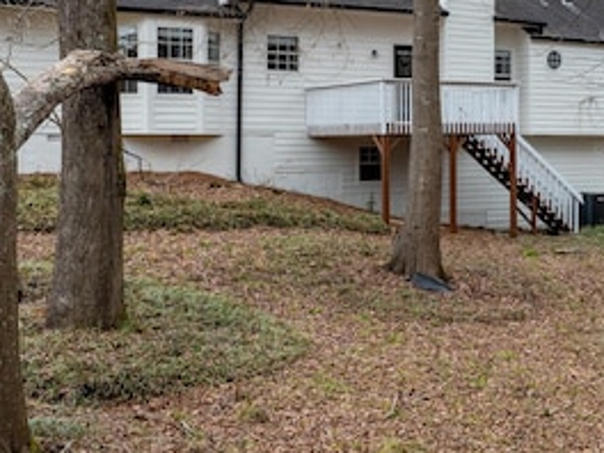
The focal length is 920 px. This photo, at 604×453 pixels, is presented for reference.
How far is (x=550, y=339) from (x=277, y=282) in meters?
3.20

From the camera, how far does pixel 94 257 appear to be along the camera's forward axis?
8.01 m

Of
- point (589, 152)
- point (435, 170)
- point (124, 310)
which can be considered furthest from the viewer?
point (589, 152)

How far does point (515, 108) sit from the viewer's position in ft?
58.2

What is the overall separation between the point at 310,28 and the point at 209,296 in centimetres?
1013

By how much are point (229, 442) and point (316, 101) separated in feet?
42.8

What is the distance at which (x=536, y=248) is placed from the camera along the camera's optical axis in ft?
52.6

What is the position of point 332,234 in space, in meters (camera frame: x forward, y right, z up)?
(14.20, 0.50, -0.10)

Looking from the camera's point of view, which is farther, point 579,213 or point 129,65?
point 579,213

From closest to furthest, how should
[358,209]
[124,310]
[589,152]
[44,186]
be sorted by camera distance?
1. [124,310]
2. [44,186]
3. [358,209]
4. [589,152]

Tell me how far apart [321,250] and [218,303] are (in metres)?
3.33

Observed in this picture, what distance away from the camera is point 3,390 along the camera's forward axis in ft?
16.6

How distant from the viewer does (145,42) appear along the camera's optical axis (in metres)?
16.9

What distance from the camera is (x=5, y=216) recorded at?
4.70m

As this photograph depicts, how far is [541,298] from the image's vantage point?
450 inches

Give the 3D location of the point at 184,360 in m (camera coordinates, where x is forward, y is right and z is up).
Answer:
(7.61, -0.90, -1.03)

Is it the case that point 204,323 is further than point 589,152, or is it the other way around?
point 589,152

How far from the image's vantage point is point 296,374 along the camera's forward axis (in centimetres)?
758

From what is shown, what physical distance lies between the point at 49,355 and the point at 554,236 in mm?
12886

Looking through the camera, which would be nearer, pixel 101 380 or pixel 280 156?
pixel 101 380

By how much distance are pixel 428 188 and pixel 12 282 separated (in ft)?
24.9

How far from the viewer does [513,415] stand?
6.78 m

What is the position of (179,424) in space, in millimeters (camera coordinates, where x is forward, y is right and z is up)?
(6380, -774, -1278)
